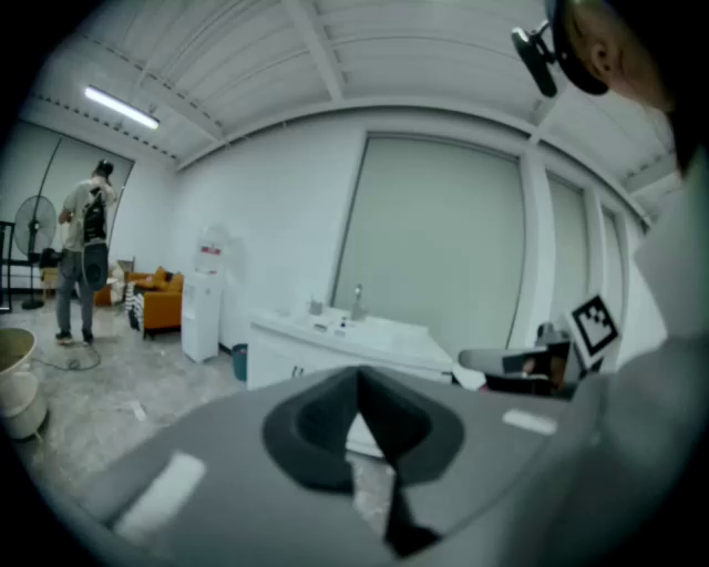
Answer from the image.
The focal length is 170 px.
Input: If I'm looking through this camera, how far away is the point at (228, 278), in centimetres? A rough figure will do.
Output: 148 centimetres
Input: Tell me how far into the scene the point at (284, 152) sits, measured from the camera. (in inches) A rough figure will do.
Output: 55 inches
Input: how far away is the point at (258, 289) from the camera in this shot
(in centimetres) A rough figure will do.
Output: 138 centimetres
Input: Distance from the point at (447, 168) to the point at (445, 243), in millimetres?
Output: 707 millimetres
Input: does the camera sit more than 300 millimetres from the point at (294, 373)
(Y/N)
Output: Y
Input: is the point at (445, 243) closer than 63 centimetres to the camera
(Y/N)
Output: N
